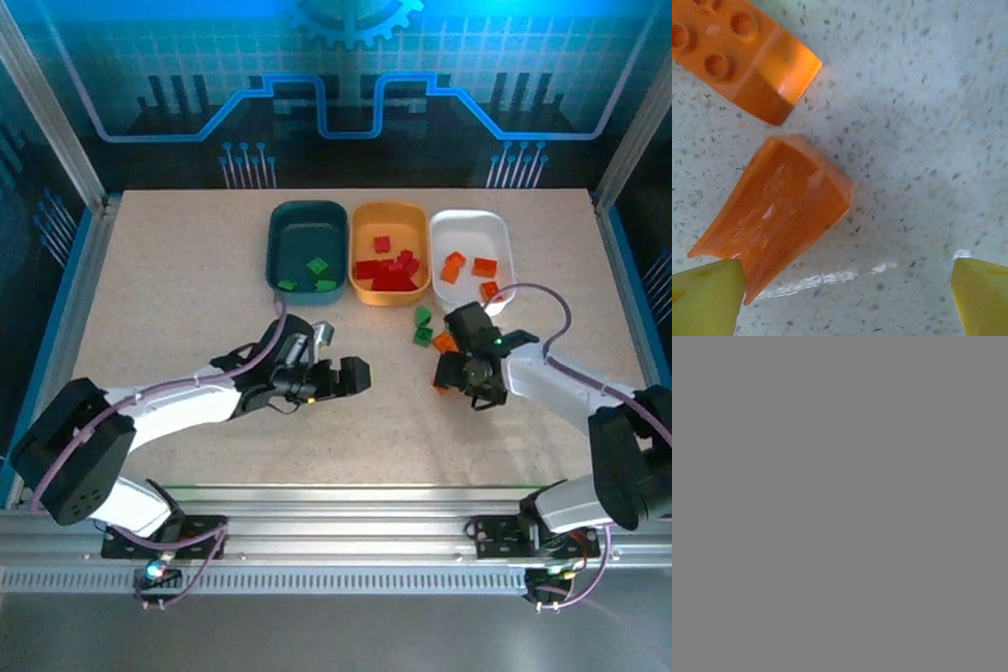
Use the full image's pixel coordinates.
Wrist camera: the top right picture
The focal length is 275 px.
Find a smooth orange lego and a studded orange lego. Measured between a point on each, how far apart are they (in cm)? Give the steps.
Smooth orange lego: at (775, 210), depth ≈ 9.4 cm
Studded orange lego: at (734, 53), depth ≈ 9.2 cm
Gap across the image ≈ 5.5 cm
Depth gap = 9.4 - 9.2 = 0.2 cm
Total distance = sqrt(gap across the image^2 + depth gap^2) = sqrt(5.5^2 + 0.2^2) = 5.5 cm
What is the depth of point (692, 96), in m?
0.116
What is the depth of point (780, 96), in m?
0.101
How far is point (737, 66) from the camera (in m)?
0.093
